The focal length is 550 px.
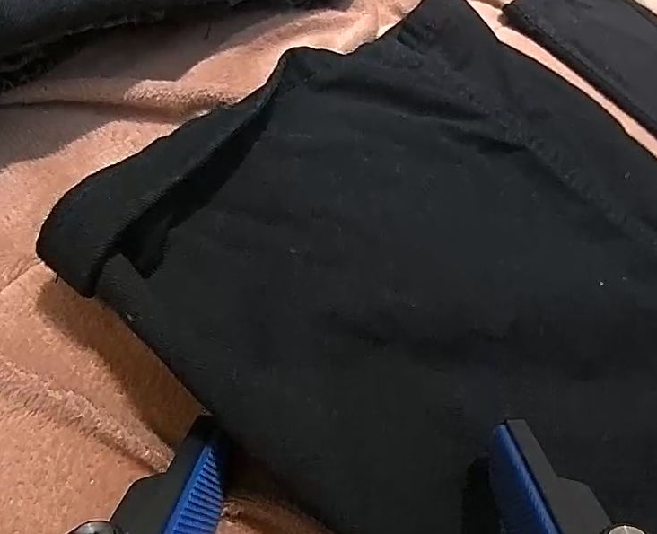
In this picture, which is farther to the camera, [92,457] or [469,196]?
[469,196]

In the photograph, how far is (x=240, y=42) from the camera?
0.18 meters

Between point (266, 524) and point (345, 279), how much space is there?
0.194 feet

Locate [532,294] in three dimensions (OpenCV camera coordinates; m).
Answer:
(0.056, 0.007, 0.144)

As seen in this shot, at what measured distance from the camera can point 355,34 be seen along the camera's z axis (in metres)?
0.22

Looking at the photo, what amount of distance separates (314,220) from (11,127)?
8.8cm

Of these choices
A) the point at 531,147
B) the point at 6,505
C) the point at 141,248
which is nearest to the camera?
the point at 6,505

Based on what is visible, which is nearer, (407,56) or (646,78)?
(407,56)

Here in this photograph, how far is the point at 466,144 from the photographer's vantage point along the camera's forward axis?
7.14 inches

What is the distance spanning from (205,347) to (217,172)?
0.05 metres

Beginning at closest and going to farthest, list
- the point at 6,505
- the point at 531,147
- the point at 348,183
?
1. the point at 6,505
2. the point at 348,183
3. the point at 531,147

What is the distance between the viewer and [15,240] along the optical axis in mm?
113

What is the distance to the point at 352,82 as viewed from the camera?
0.587ft

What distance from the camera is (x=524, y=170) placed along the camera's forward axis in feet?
0.60

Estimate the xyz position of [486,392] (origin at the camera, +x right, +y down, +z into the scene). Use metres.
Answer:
(0.037, 0.030, 0.124)

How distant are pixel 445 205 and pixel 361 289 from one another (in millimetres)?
45

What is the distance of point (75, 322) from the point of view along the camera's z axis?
0.11 m

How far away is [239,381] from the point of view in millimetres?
102

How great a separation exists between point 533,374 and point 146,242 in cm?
9.9

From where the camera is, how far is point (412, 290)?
0.438ft

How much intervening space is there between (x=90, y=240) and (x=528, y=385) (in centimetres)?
10.7

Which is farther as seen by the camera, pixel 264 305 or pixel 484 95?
pixel 484 95

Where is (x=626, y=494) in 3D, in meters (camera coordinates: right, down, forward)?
(0.075, 0.058, 0.117)
